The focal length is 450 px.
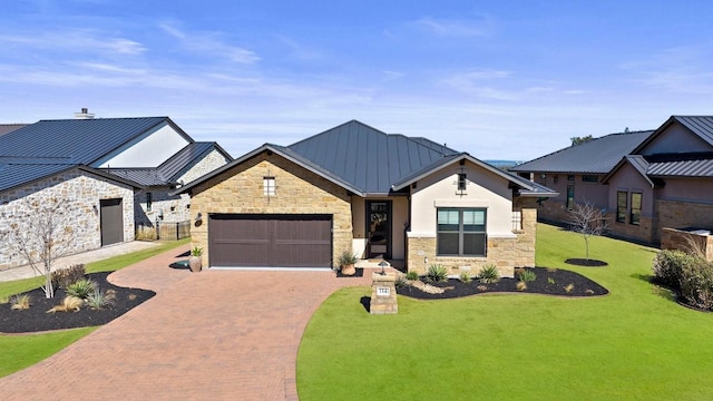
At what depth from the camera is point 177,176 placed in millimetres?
32281

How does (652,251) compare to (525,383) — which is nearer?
(525,383)

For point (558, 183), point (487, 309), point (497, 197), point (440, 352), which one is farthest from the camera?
point (558, 183)

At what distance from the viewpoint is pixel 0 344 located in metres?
11.5

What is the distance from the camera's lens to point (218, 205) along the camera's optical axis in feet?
64.4

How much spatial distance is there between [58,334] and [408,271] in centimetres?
1191

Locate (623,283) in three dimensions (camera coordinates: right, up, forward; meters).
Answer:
(10.31, -3.21, 17.45)

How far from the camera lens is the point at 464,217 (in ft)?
60.1

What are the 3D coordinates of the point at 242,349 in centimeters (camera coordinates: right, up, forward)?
(-285, -371, 1126)

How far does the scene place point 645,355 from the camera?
34.9 ft

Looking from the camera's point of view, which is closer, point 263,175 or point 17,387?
point 17,387

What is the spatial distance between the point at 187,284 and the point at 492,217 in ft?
40.2

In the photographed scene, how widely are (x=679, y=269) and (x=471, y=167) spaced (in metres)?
8.18

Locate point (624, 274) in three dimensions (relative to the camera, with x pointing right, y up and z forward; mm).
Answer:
(11228, -3105, 18922)

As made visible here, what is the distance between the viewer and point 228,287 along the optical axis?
664 inches

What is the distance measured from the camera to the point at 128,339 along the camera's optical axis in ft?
38.9

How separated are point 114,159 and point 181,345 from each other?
22.9 metres

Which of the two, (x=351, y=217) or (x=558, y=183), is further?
(x=558, y=183)

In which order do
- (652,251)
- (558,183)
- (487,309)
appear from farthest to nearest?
(558,183)
(652,251)
(487,309)

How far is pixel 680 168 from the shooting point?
979 inches

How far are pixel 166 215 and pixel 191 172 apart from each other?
13.1ft

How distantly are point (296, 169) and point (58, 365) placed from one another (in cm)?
1127

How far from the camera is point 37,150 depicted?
30.3 metres
